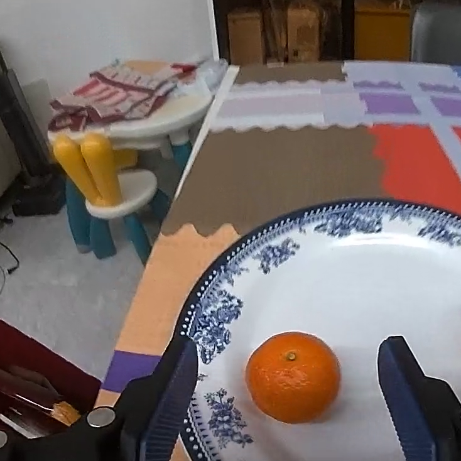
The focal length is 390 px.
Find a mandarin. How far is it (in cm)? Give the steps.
Pixel: (293, 377)
Edges: (244, 378), (341, 378)
Span in the image = 341 - 244 = 97 px
Actual span: about 4.0 cm
Depth = focal length * actual span / span in the image = 390 * 4.0 / 97 = 16.1 cm
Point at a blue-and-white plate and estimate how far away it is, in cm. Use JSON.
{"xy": [355, 251], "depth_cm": 23.8}
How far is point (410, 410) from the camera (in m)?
0.086
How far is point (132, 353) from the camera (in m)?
0.189
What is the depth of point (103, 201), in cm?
114.6
